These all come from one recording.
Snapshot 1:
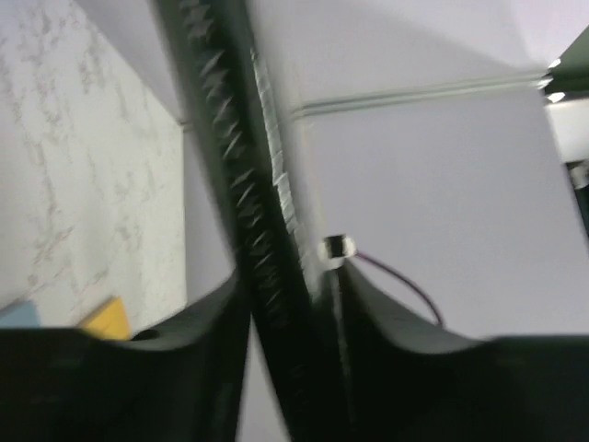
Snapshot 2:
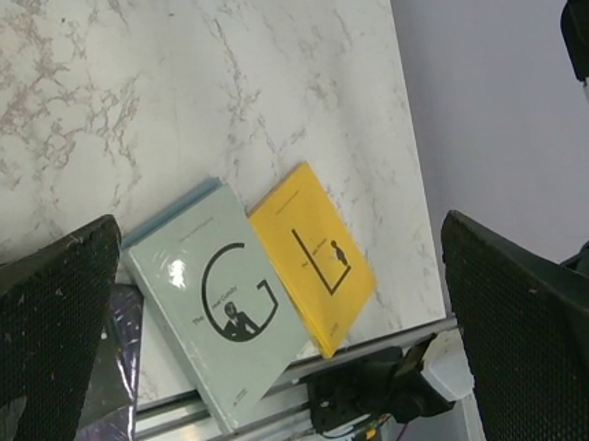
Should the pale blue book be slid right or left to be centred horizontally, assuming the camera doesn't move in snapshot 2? Right
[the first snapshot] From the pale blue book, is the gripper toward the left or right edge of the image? Right
